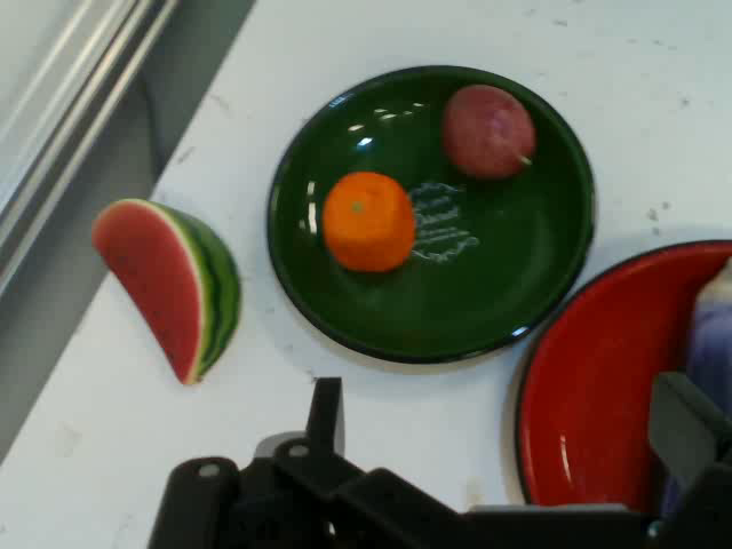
What distance separates the red plate from the camera? Don't use digits.
Answer: seventeen inches
Need to know the nearer one: the spot at (146, 435) or the purple eggplant.
Answer: the purple eggplant
What is the true 3D distance from the spot at (681, 232) to the green plate at (458, 309)? Don't use digits.
Answer: six inches
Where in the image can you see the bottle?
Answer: no bottle in view
